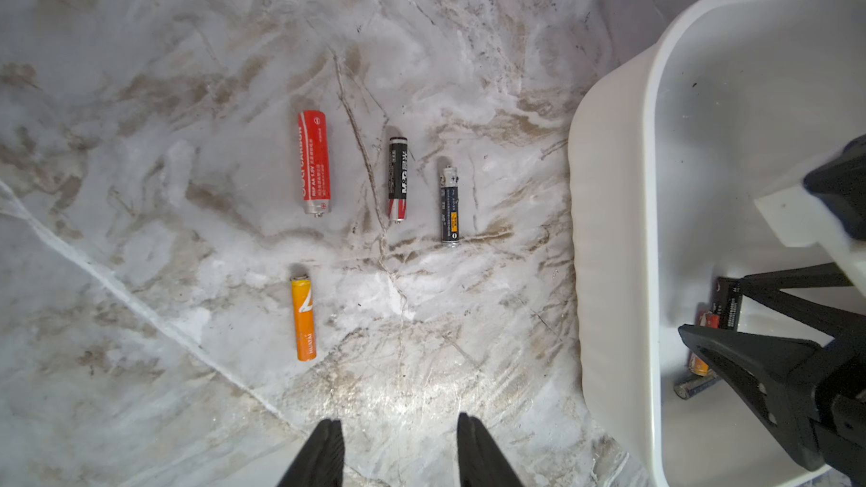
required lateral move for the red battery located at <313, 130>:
left
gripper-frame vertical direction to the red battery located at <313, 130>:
up
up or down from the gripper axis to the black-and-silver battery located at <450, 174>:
up
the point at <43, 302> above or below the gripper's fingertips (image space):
above
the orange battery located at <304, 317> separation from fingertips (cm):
9.5
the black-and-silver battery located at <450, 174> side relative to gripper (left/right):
right
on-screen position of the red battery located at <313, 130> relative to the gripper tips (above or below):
above
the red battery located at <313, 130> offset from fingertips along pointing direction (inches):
4.2
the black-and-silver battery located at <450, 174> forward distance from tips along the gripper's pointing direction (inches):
4.6
